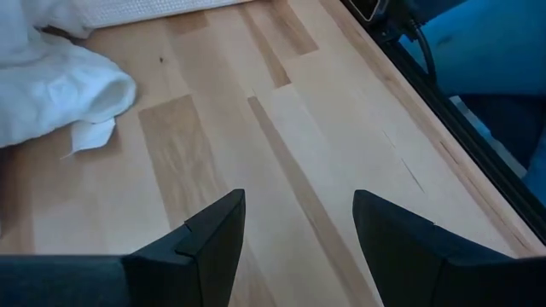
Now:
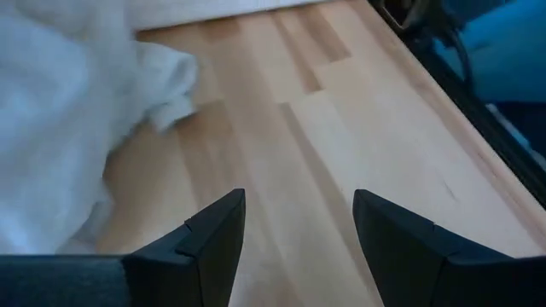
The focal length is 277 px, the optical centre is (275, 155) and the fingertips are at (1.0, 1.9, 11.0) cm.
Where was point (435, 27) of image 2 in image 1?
[398, 21]
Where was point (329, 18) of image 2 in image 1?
[296, 10]
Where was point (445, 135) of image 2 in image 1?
[411, 126]
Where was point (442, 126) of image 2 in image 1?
[408, 118]
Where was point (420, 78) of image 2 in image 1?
[386, 71]
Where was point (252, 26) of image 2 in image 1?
[220, 18]
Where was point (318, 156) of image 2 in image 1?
[288, 150]
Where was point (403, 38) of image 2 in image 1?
[370, 31]
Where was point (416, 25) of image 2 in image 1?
[382, 18]
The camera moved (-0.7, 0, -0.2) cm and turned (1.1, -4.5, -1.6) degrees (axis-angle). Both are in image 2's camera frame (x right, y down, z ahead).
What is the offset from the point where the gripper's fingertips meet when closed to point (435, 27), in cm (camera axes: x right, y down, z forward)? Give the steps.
Same point in image 1: (398, 21)
Lens distortion: small
With the camera's turn undone = (398, 21) rotated by (-1.1, 4.5, 1.6) degrees = (428, 26)
Disparity in x = 428 - 435 = -7 px, too small to triangulate
Depth by eye ≈ 24.4 cm
Right of the camera ≈ 14.3 cm
Down from the camera ≈ -11.5 cm
From the fingertips = (right, down, depth) - fingertips = (14.3, -11.5, 24.4) - (1.0, 1.9, 11.0) = (13.3, -13.4, 13.4) cm
Would the fingertips close on that exact spot? no
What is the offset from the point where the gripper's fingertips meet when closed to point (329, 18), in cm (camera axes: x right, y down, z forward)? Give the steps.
Same point in image 1: (296, 10)
Lens distortion: small
With the camera's turn undone = (296, 10) rotated by (-1.1, 4.5, 1.6) degrees = (322, 16)
Disparity in x = 322 - 329 = -7 px, too small to triangulate
Depth by eye ≈ 29.1 cm
Right of the camera ≈ 5.8 cm
Down from the camera ≈ -14.6 cm
From the fingertips = (right, down, depth) - fingertips = (5.8, -14.6, 29.1) - (1.0, 1.9, 11.0) = (4.8, -16.5, 18.1) cm
Would the fingertips close on that exact spot? no
